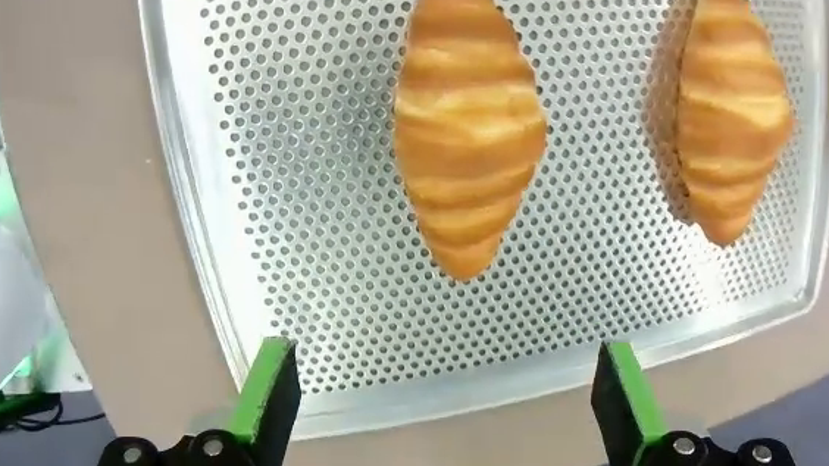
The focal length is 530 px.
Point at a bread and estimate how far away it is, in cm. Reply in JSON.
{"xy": [469, 127], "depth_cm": 21.7}
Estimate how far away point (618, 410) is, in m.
0.111
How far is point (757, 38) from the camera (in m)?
0.235
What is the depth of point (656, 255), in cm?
30.7
